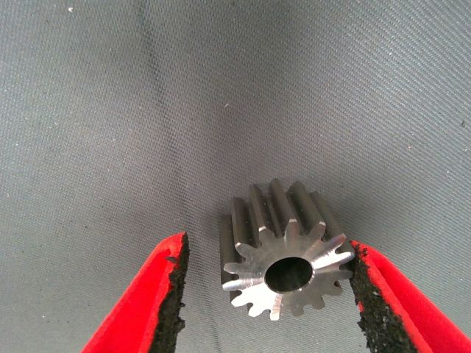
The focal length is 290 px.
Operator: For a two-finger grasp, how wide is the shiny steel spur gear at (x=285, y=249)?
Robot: 3.8 centimetres
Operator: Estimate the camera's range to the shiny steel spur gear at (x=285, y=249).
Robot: 8.0 centimetres
